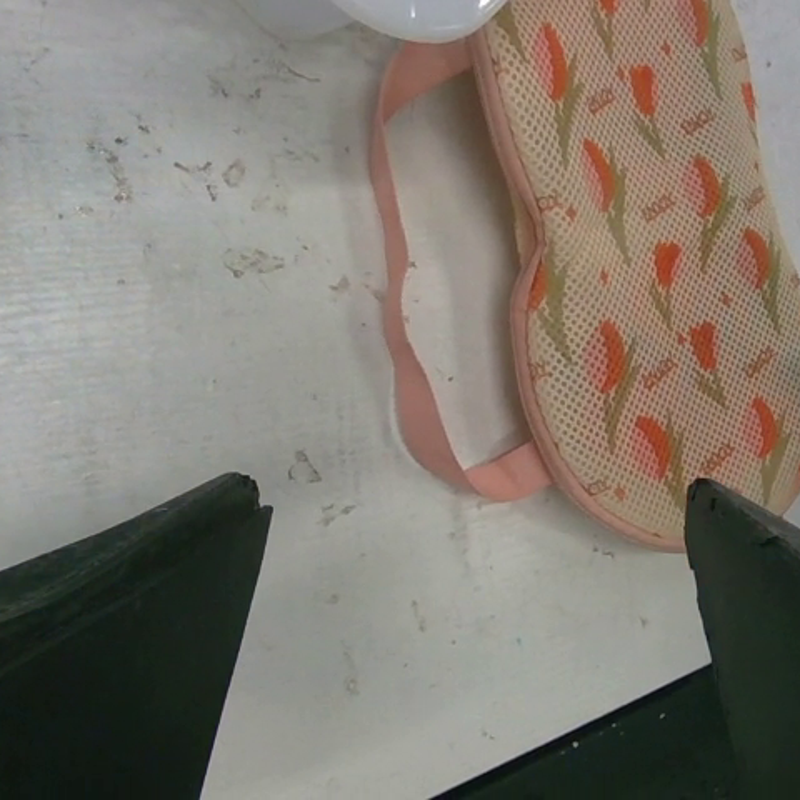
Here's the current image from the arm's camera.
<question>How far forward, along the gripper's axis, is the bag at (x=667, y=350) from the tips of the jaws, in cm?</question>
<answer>In the pointing direction, the distance still to close between the jaws and the bag at (x=667, y=350) is 14.7 centimeters.</answer>
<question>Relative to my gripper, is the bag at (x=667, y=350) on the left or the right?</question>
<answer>To line up with the bag at (x=667, y=350), the gripper must shift right.</answer>
